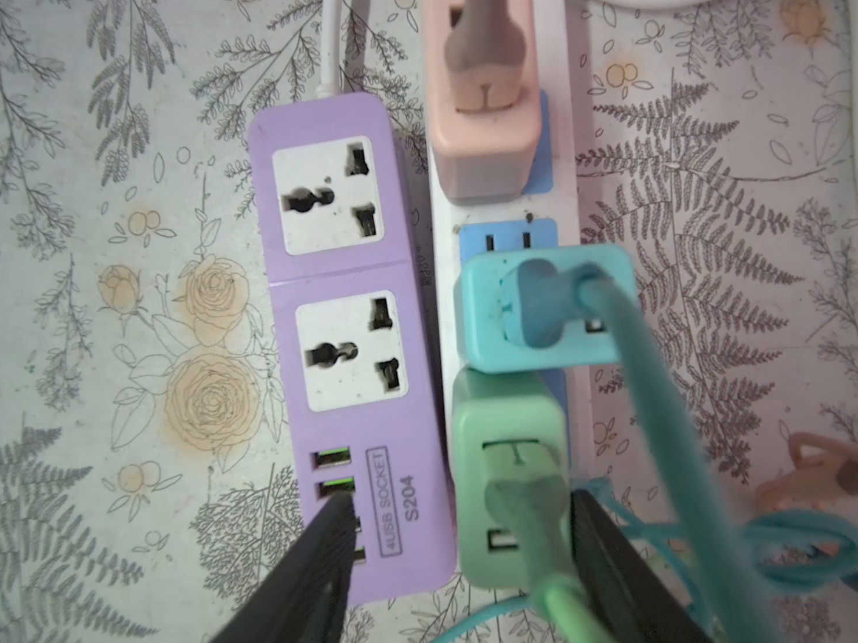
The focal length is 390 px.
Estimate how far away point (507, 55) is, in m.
0.07
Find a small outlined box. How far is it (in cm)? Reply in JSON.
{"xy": [392, 500], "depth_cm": 13.1}
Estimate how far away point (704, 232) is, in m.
0.16
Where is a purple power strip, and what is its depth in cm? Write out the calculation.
Location: (343, 340)
Endpoints: (279, 359), (424, 338)
Apparent size = √((424 - 279)² + (359 - 338)²) = 147 px
Actual size ≈ 4.9 cm
Depth = focal length · actual size / apparent size = 390 · 4.9 / 147 = 13.0 cm
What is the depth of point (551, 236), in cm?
12.9
